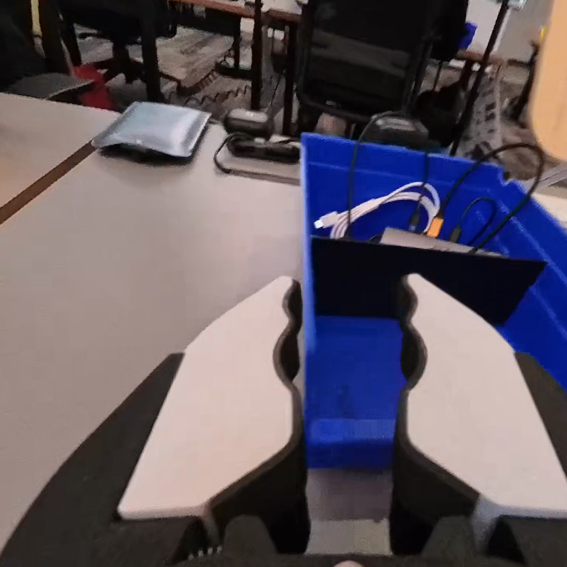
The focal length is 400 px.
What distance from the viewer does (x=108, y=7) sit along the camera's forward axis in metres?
2.29

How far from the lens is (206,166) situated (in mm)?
565

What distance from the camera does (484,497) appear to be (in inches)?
2.19

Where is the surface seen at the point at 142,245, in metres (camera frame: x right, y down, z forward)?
(-0.125, -0.032, 0.407)

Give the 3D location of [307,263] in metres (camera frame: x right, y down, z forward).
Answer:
(0.016, -0.010, 0.225)

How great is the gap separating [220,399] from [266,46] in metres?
3.17

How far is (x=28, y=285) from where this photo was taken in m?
0.35

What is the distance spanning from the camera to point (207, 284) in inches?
14.43

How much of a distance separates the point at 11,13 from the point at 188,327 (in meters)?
1.04

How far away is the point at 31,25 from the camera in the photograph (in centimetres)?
105.8

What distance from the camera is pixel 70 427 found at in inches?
9.94

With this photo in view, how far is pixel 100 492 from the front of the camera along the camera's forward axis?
6.8 centimetres

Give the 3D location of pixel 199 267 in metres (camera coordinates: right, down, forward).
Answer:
(-0.071, -0.012, 0.385)

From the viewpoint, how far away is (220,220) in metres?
0.46
